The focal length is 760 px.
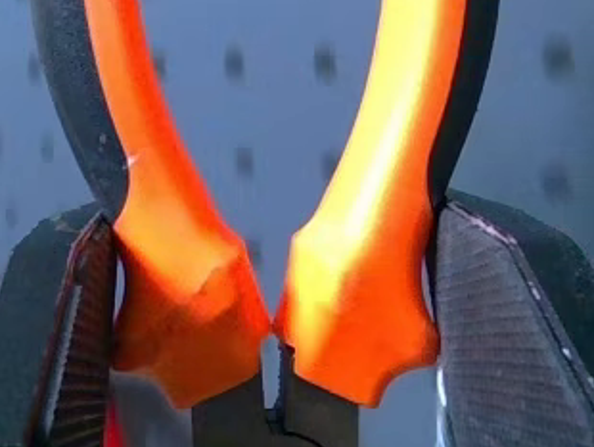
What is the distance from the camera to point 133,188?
8.3cm

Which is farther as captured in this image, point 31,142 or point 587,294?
point 31,142

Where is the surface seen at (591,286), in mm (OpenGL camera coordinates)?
(27, -6, -75)

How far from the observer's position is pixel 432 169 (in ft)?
0.289

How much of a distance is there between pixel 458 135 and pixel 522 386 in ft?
0.094

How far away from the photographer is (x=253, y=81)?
0.617ft

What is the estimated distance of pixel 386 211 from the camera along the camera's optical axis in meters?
0.088

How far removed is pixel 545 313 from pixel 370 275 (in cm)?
2.2

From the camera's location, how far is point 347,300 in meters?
0.089

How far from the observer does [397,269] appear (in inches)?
3.55

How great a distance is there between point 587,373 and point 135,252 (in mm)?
47

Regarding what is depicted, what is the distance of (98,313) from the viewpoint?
8.3 cm

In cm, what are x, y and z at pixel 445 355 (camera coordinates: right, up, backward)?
(1.8, -1.6, -9.6)

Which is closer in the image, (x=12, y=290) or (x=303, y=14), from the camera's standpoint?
(x=12, y=290)

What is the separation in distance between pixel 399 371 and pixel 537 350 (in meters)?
0.026

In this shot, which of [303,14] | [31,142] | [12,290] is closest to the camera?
[12,290]

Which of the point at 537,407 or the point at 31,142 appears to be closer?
the point at 537,407

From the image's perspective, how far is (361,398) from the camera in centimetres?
9.5

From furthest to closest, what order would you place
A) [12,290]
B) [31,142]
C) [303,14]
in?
[31,142] > [303,14] > [12,290]

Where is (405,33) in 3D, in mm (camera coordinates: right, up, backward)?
(12, 21, -85)

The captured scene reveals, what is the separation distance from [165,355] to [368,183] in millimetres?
31

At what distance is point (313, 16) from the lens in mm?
175
